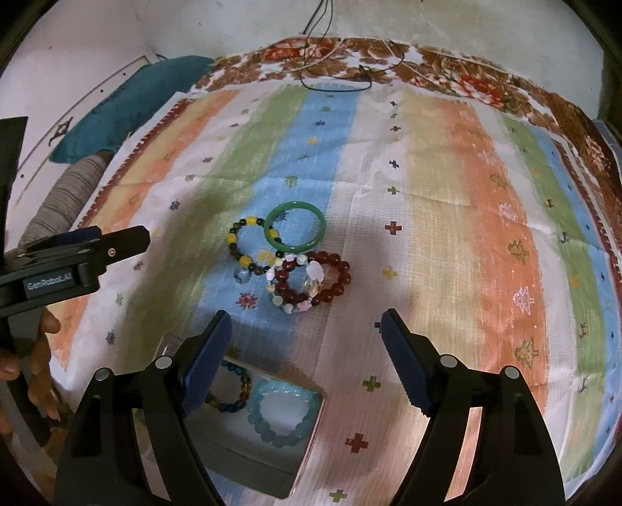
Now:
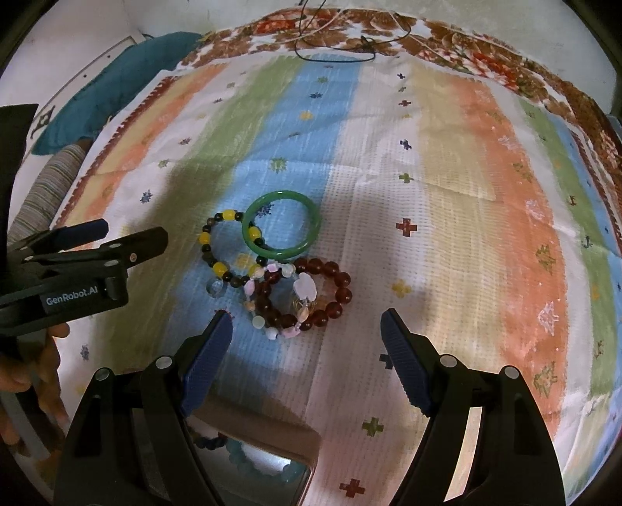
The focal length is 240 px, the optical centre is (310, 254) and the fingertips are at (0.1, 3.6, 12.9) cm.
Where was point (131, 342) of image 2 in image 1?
[162, 323]
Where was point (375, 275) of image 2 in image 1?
[370, 263]
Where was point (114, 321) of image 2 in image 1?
[147, 306]
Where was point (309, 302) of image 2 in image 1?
[318, 283]
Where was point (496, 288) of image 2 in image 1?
[471, 273]
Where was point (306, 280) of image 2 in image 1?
[316, 266]
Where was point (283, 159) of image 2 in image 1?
[295, 176]
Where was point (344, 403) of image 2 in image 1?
[347, 364]
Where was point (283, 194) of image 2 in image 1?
[296, 204]
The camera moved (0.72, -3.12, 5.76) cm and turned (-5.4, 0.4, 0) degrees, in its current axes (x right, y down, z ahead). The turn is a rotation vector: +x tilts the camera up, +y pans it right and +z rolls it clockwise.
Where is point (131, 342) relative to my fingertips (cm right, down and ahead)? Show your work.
In image 1: (162, 323)
Lens distortion: too large to triangulate
Depth by eye: about 18.3 cm
Right of the camera: about -18.5 cm
Down from the camera: about 9.0 cm
From the fingertips = (right, down, depth) - fingertips = (-18.5, 9.0, 18.3) - (0.1, 3.6, 12.9) = (-18.6, 5.4, 5.4) cm
Between the fingers? no
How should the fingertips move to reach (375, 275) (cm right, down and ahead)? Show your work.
In image 1: (370, 263)
Lens distortion: small
With the camera's turn undone = (370, 263) rotated by (5.4, -0.4, 0) degrees = (368, 240)
Parallax in y = 240 - 275 = -35 px
Pixels from centre = 240 - 254 = -14 px
Depth = (focal length * move down - pixels from centre * move ahead) / parallax = (240 * (-3.12) - (-14) * 5.76) / (-35) = (-748.8 - (-80.64)) / (-35) = -668.16 / (-35) = 19.1 cm
Right of the camera: about 5.4 cm
Down from the camera: about 1.7 cm
From the fingertips = (right, down, depth) - fingertips = (5.4, 1.7, 19.1) - (0.1, 3.6, 12.9) = (5.3, -1.9, 6.2) cm
Between the fingers? no
